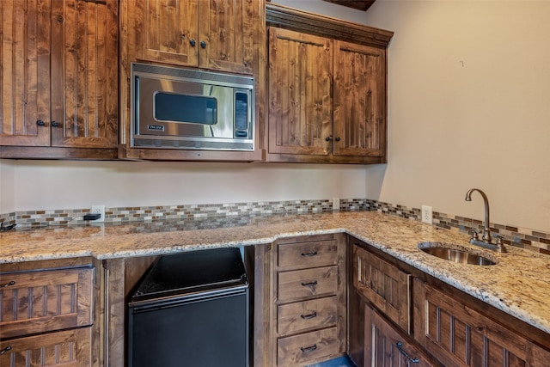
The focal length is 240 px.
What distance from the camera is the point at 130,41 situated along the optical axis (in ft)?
4.50

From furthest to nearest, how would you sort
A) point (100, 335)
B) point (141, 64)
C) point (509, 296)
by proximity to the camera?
point (141, 64) > point (100, 335) > point (509, 296)

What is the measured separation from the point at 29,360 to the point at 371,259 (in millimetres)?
1724

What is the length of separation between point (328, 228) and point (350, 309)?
1.88 feet

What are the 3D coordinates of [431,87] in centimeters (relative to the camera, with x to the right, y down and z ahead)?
(108, -67, 163)

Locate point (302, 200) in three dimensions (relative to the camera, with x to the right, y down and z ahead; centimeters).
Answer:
(26, 16, 221)

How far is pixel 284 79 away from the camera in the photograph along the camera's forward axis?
1.77m

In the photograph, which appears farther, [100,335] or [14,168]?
[14,168]

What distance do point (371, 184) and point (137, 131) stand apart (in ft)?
6.55

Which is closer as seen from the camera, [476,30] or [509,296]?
[509,296]

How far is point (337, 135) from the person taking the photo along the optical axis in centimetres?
191

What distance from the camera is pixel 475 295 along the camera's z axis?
778 millimetres

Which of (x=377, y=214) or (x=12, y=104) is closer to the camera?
(x=12, y=104)

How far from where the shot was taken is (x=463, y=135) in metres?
1.43

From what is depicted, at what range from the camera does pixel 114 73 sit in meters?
1.45

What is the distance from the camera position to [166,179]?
1873 millimetres

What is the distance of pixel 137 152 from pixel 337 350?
181 cm

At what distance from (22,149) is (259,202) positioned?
154 cm

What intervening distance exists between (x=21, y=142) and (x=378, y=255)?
2.10 meters

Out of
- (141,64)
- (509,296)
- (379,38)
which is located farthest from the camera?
(379,38)

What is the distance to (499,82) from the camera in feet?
4.07

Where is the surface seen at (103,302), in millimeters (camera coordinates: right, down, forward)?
(-841, 581, 1159)

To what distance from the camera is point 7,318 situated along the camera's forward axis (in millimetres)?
1039
